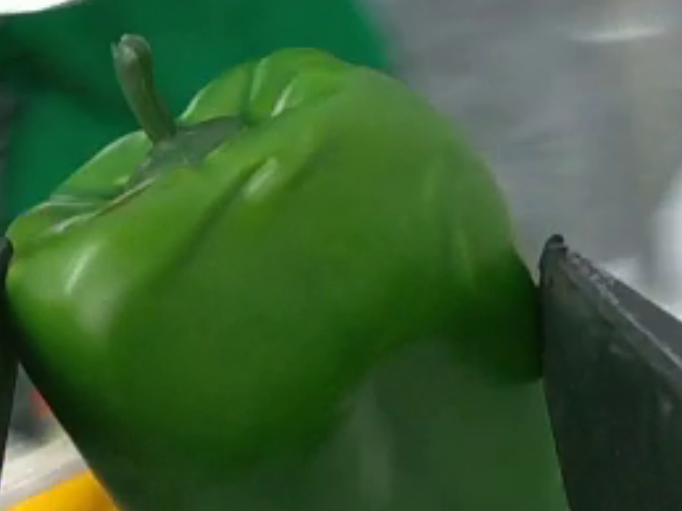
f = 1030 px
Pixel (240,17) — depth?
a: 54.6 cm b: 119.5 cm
a
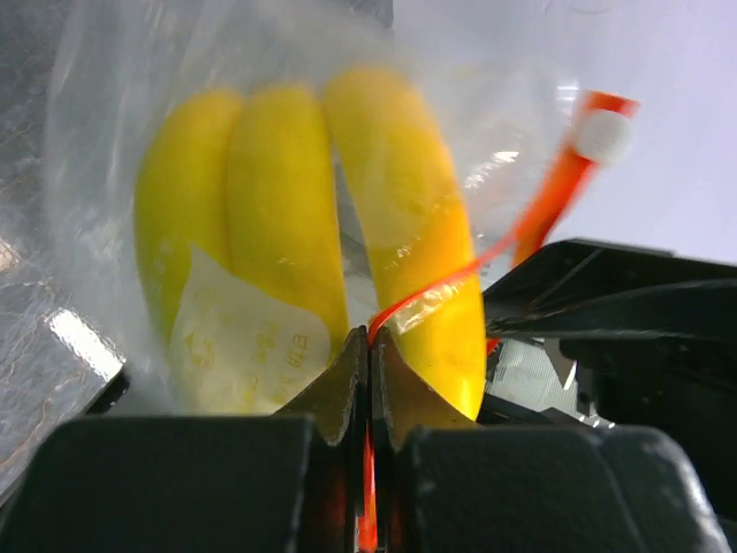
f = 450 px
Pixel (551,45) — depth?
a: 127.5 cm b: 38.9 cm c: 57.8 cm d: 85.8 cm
c
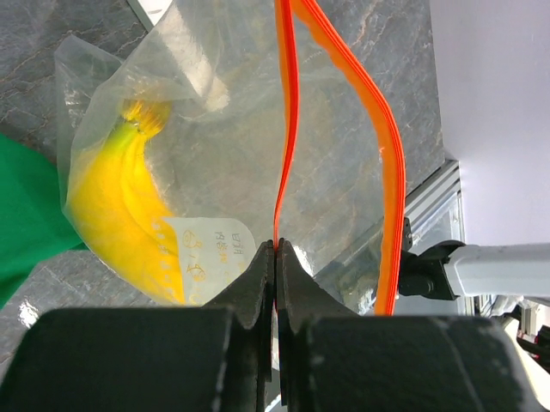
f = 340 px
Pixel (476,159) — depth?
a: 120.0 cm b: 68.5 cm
b
